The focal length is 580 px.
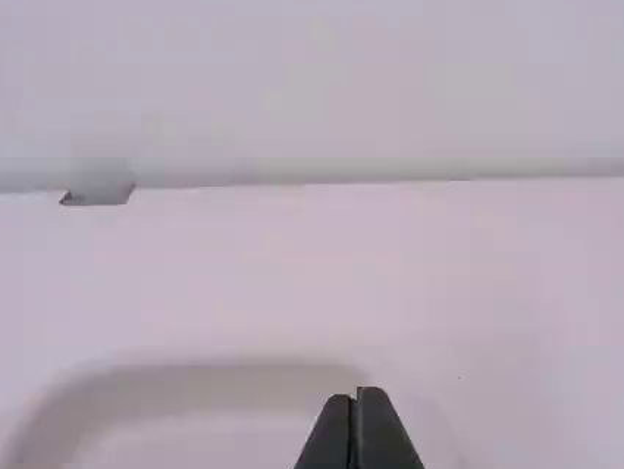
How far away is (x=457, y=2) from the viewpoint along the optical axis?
19.74 inches

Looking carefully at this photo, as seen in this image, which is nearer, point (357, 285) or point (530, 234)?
point (357, 285)

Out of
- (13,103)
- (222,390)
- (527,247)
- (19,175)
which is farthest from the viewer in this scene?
(19,175)

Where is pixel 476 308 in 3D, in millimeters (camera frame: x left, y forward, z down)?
(-119, 410, 53)

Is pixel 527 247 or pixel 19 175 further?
pixel 19 175

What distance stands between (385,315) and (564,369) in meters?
0.123

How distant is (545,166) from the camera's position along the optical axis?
22.90 inches

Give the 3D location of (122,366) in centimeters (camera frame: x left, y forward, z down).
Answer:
(10.5, 33.2, 7.4)

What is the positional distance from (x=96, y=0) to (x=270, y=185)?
0.752 ft

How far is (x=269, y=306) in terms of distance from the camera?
0.426 metres

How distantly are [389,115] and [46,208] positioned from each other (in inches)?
13.44

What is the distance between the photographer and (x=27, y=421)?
0.301m

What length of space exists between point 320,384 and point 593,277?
9.41 inches

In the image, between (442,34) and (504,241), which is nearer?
(504,241)

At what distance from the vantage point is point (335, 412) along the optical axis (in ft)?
0.274

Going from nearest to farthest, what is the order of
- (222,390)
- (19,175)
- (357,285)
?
1. (222,390)
2. (357,285)
3. (19,175)

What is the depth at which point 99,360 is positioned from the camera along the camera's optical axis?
1.091 feet

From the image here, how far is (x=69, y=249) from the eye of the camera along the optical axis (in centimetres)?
50.3

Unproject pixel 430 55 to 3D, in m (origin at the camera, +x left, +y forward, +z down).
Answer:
(-0.112, 0.528, -0.168)

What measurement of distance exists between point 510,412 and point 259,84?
369 mm

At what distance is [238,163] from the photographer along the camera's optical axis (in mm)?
595

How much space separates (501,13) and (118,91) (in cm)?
36.8

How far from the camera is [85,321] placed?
42.4 cm
